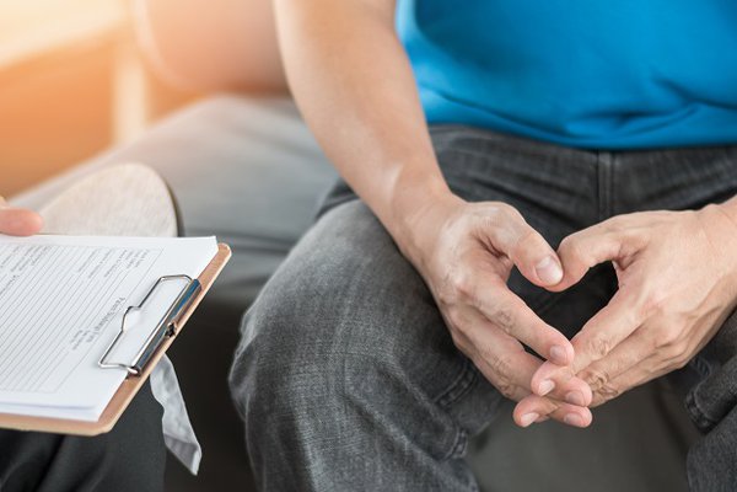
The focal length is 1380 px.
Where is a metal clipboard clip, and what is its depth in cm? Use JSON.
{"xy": [157, 330], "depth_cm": 119.4}
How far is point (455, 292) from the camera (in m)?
1.382
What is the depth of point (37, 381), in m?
1.161
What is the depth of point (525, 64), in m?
1.603
